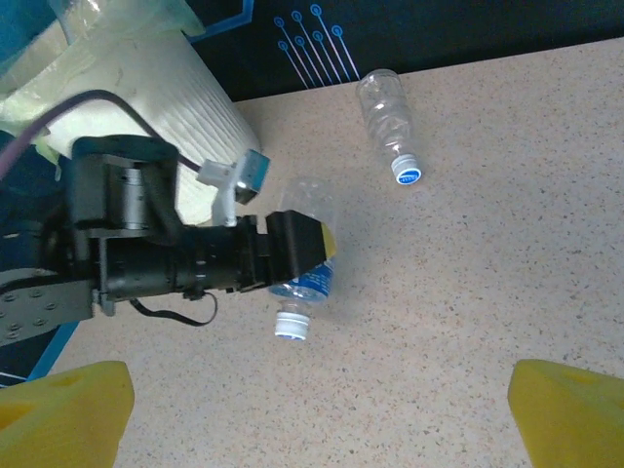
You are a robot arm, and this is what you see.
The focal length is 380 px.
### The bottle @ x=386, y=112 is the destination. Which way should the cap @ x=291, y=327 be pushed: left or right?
right

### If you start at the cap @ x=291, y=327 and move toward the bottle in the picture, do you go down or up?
up

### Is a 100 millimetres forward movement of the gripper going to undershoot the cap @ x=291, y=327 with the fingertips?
Yes.

